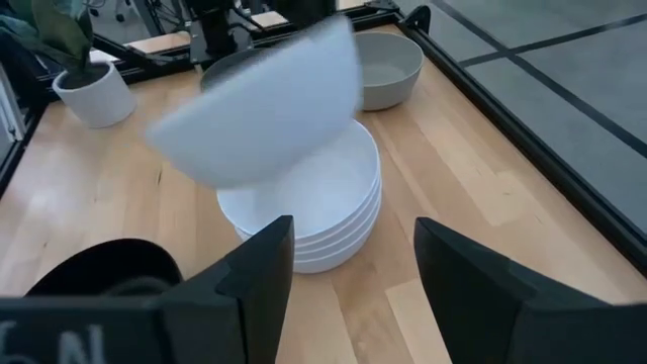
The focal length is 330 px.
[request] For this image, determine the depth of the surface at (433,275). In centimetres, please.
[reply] 9.2 cm
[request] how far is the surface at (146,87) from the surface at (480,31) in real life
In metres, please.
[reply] 2.348 m
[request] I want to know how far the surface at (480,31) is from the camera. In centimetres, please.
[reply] 227.9 cm
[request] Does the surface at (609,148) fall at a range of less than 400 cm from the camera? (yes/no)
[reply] yes
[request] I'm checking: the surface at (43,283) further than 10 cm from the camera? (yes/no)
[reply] yes
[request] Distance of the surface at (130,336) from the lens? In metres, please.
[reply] 0.034 m
